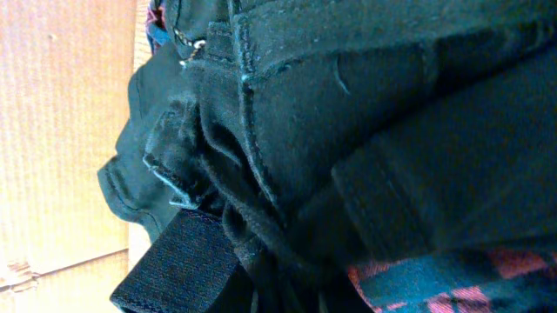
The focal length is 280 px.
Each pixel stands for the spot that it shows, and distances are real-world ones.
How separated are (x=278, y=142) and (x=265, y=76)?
2.0 cm

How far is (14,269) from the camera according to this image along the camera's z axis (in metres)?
0.347

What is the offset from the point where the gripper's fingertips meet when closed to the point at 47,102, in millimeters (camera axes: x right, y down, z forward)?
(-273, -98, 232)

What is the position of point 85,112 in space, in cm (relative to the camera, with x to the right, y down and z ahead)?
(-24.9, -5.7, 35.7)

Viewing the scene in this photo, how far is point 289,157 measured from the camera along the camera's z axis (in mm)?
80

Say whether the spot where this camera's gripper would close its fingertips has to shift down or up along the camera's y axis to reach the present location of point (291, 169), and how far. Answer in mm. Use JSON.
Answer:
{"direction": "up", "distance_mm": 30}

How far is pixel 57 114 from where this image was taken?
1.103 feet

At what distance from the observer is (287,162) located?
81 millimetres

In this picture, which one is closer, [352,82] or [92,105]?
[352,82]

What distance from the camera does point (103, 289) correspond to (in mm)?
433

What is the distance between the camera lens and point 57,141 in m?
0.343

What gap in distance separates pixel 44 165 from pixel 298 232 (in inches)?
15.53

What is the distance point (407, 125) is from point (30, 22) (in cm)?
40.0

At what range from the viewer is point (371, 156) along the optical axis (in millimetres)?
73

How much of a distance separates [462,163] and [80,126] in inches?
16.42

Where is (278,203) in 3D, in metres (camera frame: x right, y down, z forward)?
(-0.001, 0.013, 0.082)

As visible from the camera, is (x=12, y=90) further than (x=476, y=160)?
Yes

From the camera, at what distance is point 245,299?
0.063m

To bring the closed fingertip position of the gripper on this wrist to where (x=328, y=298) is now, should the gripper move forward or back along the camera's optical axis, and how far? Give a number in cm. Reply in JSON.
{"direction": "back", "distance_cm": 3.3}

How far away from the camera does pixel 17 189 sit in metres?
0.329

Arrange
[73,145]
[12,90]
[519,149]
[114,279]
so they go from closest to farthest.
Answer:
1. [519,149]
2. [12,90]
3. [73,145]
4. [114,279]

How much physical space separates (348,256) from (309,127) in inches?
1.40

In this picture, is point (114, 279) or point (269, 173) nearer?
point (269, 173)

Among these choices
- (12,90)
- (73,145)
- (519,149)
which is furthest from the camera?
(73,145)

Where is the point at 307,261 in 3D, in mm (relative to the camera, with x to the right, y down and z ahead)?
(7, 27, 74)

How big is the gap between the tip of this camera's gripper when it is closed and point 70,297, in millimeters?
463

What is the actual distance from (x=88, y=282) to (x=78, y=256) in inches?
1.94
